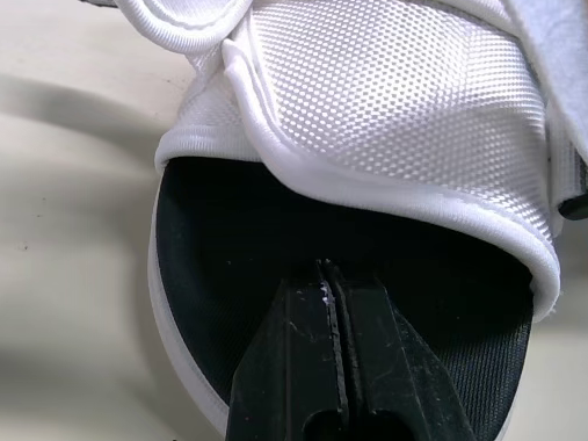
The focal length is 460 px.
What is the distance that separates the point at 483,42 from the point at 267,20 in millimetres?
48

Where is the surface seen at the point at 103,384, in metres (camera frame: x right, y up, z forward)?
(-0.039, -0.034, 0.091)

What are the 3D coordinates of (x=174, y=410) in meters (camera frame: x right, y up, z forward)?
(-0.024, -0.038, 0.089)

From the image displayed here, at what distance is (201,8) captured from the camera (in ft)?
0.307

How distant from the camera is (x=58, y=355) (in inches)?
3.67

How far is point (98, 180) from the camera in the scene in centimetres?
12.5

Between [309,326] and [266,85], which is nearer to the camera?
[309,326]

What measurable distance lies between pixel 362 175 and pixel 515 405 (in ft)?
0.203

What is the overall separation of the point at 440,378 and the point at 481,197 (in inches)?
1.36

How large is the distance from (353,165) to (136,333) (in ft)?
0.193

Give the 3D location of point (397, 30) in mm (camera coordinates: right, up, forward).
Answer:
(22, 40, 97)

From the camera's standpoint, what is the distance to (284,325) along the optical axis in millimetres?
68

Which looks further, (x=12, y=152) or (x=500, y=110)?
(x=12, y=152)

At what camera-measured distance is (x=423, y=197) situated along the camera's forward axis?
7.9cm

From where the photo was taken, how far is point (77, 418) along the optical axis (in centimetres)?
8.7

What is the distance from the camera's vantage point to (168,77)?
0.542ft

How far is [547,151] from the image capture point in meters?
0.095

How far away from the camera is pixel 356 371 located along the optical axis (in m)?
0.060

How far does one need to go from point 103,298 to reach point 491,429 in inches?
3.45

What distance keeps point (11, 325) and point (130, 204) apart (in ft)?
0.131
